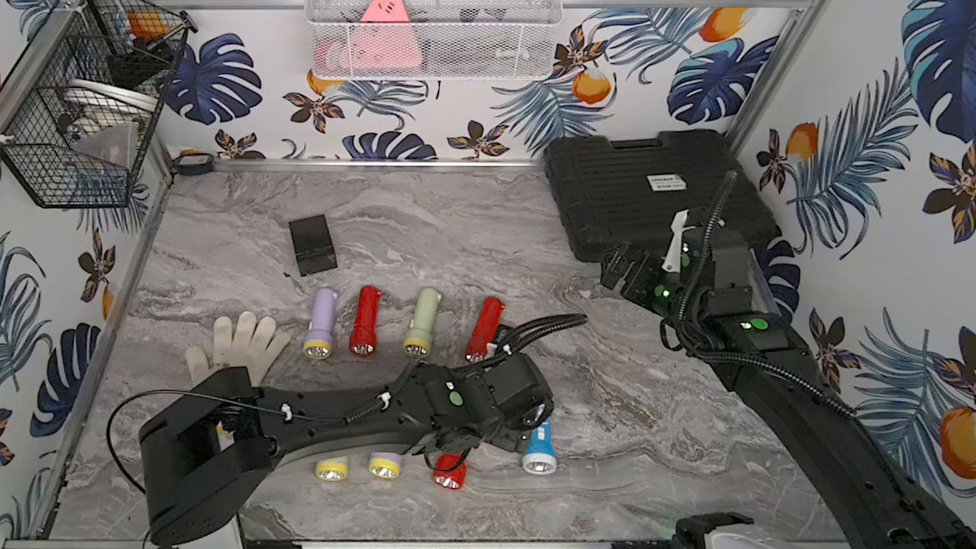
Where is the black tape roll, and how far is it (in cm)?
(189, 162), 123.2 cm
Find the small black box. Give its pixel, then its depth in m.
(311, 237), 1.074 m
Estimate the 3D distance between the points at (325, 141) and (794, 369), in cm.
94.7
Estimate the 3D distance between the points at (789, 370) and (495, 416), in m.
0.280
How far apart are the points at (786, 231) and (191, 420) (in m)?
1.057
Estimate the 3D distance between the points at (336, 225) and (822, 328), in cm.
86.6
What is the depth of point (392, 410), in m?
0.539
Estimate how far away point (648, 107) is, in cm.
117.1
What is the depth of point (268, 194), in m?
1.196
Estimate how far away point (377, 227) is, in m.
1.141
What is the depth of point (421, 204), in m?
1.181
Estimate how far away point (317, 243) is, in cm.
105.9
